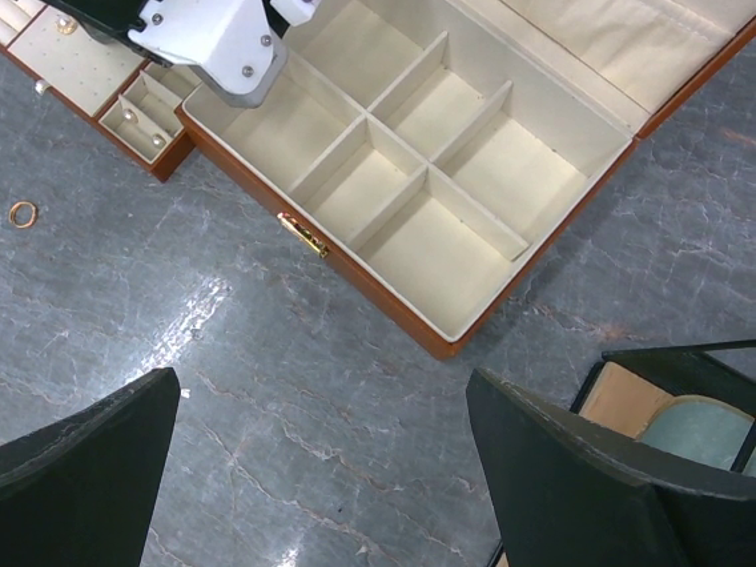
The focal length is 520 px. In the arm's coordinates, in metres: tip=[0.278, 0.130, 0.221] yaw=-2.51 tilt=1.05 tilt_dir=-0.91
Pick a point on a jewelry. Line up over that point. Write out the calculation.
Jewelry: pixel (20, 205)
Spot straight below the gripper: (338, 397)
Offset right in the picture: about -0.236 m
Offset up in the picture: about 0.142 m
Picture right, in the arm's axes = (cos(yaw), sin(yaw)) = (cos(-2.51), sin(-2.51)) = (-0.807, -0.590)
Picture up, in the arm's axes = (-sin(yaw), cos(yaw)) = (0.590, -0.807)
Move = offset right * picture right + offset up * picture up = -0.236 * (-0.807, -0.590) + 0.142 * (0.590, -0.807) = (0.274, 0.025) m
New position = tip + move = (0.278, 0.130) + (0.274, 0.025) = (0.552, 0.155) m
Distance to move = sqrt(0.274^2 + 0.025^2) = 0.275 m
Lined up before the move (within 0.02 m)? 0.275 >= 0.02, so no
